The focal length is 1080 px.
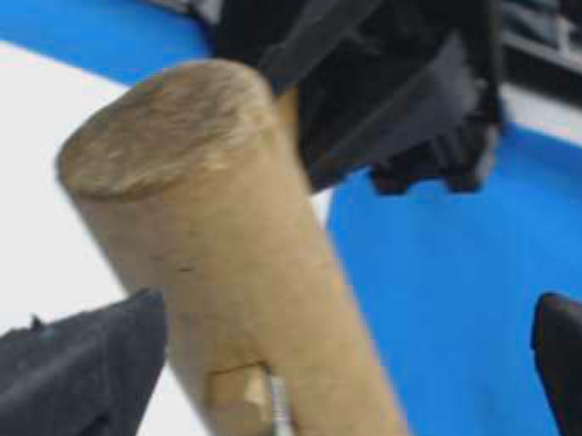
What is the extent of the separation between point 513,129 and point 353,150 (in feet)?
1.548

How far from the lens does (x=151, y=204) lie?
0.616 feet

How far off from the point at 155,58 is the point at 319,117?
1.251 ft

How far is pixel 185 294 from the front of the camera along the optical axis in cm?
19.9

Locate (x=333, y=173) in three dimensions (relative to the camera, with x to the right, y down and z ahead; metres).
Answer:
(0.013, -0.013, 0.322)

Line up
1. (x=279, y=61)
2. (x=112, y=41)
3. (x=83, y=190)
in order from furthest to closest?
1. (x=112, y=41)
2. (x=279, y=61)
3. (x=83, y=190)

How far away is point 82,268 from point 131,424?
365 millimetres

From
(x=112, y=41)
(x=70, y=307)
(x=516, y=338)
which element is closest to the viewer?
(x=70, y=307)

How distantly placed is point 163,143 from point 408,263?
428 mm

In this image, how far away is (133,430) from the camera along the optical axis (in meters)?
0.155

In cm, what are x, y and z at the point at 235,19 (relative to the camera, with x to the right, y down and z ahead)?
(-1.6, -5.6, 31.3)

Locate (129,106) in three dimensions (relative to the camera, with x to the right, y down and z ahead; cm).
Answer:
(-3.1, -2.1, 21.0)

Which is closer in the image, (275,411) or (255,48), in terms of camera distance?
(275,411)

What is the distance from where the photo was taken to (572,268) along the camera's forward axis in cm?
66.9

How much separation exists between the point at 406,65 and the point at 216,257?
152 millimetres

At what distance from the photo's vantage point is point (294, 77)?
300mm

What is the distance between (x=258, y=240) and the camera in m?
0.197

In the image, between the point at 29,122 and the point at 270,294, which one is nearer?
the point at 270,294

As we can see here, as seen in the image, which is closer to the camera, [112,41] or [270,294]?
[270,294]

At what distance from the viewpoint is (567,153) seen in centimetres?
77.5

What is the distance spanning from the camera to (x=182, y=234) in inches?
7.53

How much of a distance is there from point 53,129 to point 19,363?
1.585ft

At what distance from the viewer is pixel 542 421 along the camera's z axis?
1.771 ft
